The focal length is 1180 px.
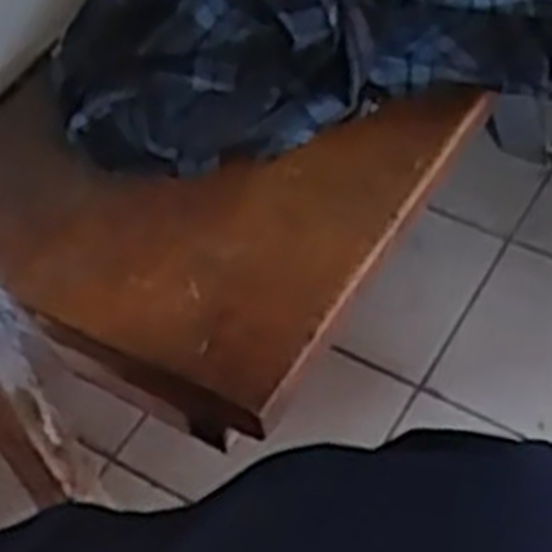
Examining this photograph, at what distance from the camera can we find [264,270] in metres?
0.66

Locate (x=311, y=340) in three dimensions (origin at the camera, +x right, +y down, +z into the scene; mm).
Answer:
(19, 34, 624)

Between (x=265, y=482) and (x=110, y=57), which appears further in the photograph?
(x=110, y=57)

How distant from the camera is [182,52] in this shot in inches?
25.59

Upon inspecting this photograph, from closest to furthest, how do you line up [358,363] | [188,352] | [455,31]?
1. [188,352]
2. [455,31]
3. [358,363]

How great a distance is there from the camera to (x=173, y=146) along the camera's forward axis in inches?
25.80

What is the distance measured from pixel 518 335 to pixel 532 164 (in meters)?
0.20

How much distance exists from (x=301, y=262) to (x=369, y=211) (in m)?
0.05

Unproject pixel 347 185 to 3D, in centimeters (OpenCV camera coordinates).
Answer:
(4.2, -5.3, 68.6)

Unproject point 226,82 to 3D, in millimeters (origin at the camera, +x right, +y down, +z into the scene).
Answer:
(-28, -108, 656)

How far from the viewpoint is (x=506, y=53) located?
710 millimetres

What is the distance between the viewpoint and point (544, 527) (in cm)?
42.0

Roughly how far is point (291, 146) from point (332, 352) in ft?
1.52

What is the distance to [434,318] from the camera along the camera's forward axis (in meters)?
1.16

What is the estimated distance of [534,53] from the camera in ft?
2.35

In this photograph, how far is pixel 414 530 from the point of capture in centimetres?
42.4

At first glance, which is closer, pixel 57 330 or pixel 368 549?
pixel 368 549

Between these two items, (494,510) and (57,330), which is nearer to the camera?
(494,510)

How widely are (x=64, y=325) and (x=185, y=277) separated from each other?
72 millimetres

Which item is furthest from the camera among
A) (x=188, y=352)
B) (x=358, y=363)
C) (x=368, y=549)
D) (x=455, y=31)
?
(x=358, y=363)

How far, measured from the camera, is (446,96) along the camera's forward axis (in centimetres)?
71.3

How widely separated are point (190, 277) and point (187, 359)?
0.06 meters

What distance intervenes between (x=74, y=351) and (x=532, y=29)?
1.081 ft
